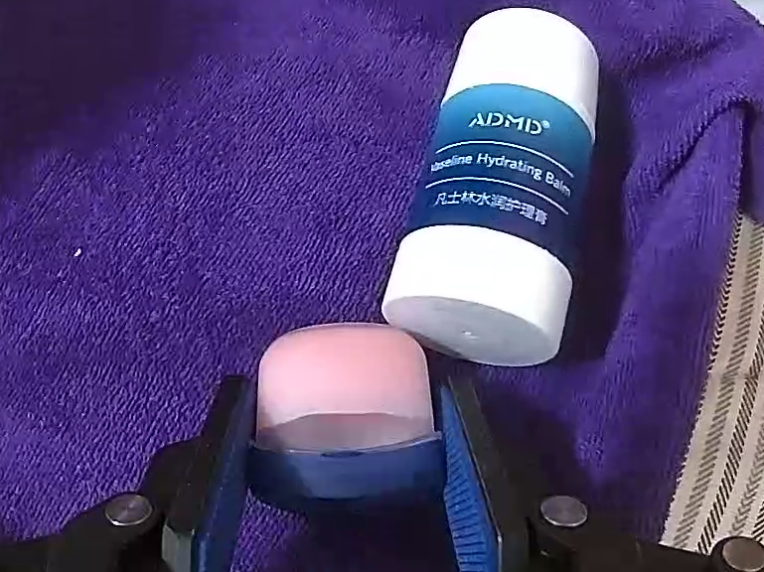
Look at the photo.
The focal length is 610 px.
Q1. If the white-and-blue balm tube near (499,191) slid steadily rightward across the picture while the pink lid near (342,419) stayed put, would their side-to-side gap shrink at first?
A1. No.

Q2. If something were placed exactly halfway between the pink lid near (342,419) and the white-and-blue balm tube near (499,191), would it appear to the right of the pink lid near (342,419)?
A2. Yes.

